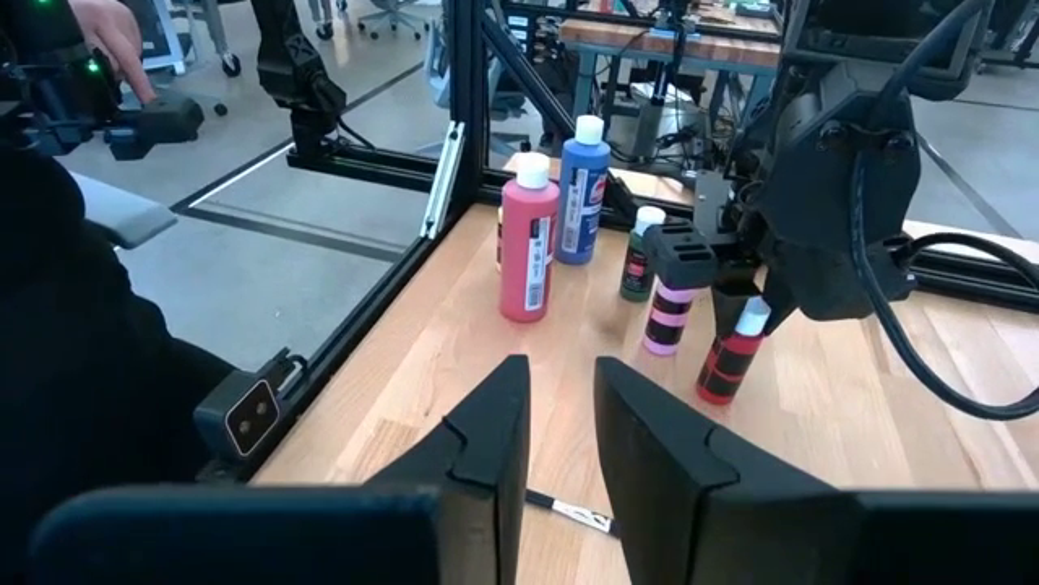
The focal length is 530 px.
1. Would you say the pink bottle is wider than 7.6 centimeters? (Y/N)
N
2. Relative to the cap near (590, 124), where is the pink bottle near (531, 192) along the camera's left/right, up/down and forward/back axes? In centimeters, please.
Left by 6.2 centimeters, down by 8.4 centimeters, back by 8.2 centimeters
